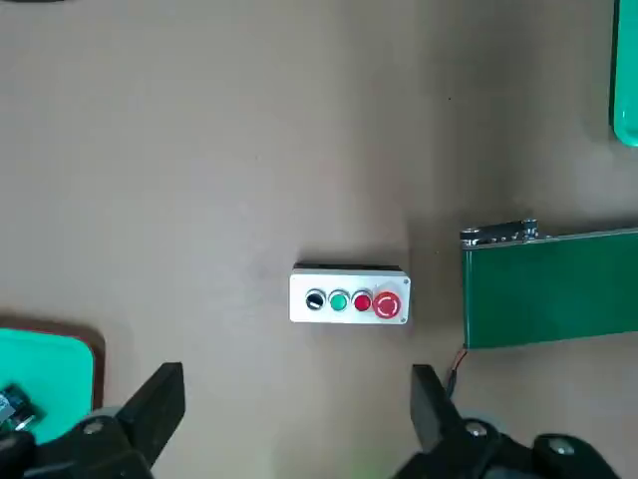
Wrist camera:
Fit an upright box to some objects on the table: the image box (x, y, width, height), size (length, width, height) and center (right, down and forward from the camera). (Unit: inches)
- control box with buttons: [289, 263, 122, 61], [6.6, 3.0, 3.5], [1.7, 3.0, 22.4] in

